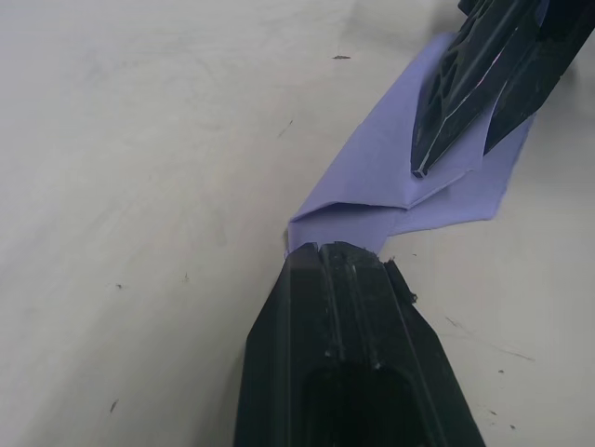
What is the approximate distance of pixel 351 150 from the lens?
0.118 meters

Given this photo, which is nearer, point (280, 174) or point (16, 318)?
point (16, 318)

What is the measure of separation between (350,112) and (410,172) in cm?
3.3

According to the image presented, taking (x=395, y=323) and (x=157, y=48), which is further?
(x=157, y=48)

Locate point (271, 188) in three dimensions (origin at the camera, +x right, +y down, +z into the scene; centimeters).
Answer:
(-0.8, -1.0, 11.1)

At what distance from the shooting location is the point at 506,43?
9.8cm

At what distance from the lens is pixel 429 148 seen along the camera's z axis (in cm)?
10.7

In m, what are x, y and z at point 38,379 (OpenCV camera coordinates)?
(-0.058, 0.035, 0.080)

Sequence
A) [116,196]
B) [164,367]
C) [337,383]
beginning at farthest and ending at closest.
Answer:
1. [116,196]
2. [164,367]
3. [337,383]

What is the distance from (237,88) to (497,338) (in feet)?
0.386

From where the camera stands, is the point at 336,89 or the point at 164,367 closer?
the point at 164,367

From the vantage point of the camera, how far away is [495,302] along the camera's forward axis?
93 millimetres

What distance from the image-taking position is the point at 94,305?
0.090 m

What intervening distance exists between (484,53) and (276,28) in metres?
0.094

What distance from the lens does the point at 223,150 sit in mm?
120

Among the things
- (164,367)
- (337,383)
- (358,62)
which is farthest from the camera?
(358,62)

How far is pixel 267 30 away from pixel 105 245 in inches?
4.53

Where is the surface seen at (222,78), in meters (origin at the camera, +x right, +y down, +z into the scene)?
(-0.029, -0.056, 0.142)

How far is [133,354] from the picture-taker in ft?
0.276

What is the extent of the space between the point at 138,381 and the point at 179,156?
0.068 meters

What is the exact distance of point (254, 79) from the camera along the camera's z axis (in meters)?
0.142

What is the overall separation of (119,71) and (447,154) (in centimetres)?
12.9

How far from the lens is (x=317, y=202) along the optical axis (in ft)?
0.353
